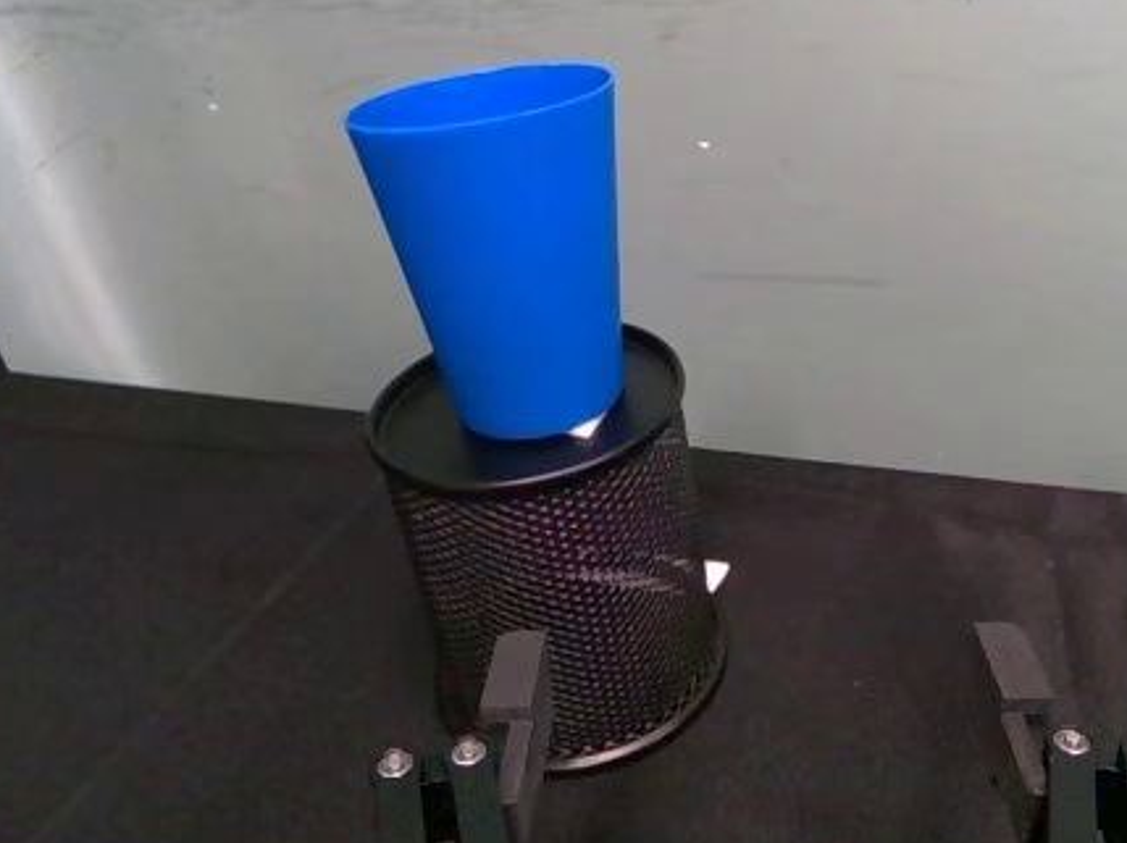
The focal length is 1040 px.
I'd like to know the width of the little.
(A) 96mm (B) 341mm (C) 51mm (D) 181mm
(C)
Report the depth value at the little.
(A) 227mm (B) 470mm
(A)
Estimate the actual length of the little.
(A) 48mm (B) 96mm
(B)
